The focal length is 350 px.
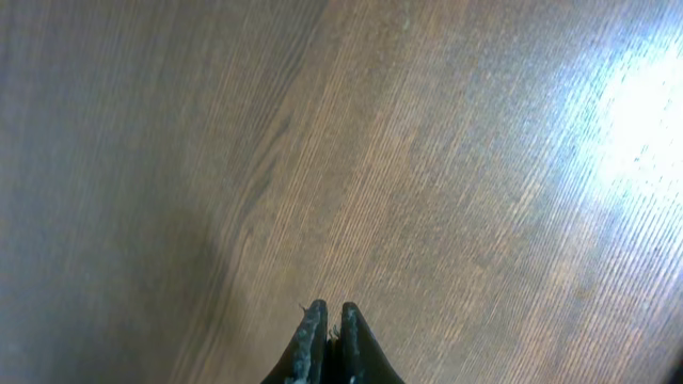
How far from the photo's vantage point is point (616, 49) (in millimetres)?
227

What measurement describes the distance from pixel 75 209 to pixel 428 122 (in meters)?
0.351

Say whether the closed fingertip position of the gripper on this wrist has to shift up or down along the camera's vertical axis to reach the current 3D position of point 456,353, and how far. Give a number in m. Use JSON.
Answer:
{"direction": "down", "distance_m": 0.088}

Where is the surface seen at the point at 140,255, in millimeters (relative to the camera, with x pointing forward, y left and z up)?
(329, 189, -62)

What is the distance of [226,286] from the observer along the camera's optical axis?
307mm

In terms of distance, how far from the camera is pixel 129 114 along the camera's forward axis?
0.324 metres

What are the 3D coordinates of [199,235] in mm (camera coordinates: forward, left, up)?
(311, 126, -40)

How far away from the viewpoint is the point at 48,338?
0.364m

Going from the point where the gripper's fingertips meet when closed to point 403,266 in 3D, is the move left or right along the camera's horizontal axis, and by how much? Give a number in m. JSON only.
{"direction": "right", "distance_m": 0.051}

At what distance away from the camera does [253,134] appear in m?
0.294

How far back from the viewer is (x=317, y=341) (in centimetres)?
6.9

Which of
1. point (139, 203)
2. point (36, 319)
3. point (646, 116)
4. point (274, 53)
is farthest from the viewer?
point (36, 319)

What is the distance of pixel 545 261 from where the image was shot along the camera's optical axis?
0.243 metres

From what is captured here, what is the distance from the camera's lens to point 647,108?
22.4 cm

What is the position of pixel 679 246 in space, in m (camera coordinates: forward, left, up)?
(0.223, -0.221, -0.036)

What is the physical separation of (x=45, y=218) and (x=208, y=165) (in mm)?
204

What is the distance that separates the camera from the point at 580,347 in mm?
240

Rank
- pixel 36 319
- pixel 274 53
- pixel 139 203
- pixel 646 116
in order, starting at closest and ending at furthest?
pixel 646 116 → pixel 274 53 → pixel 139 203 → pixel 36 319

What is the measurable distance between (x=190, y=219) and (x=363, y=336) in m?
0.278

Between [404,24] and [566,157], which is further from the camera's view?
[404,24]

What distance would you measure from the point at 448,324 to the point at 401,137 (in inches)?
5.77

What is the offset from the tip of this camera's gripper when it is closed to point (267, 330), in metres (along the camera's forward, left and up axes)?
(0.204, 0.061, -0.086)

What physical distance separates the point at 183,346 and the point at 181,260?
0.266 feet

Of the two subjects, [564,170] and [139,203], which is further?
[139,203]

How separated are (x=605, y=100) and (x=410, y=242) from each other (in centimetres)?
16.3

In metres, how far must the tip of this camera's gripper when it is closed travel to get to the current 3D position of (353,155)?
0.189

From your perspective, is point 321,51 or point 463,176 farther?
point 321,51
